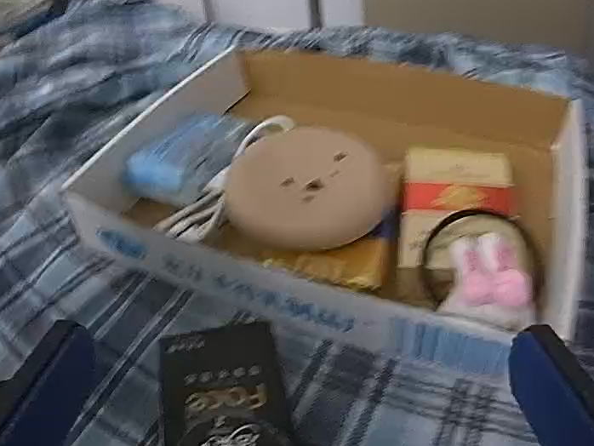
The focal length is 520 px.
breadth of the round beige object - 7.7 cm
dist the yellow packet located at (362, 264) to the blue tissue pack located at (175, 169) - 11.2 cm
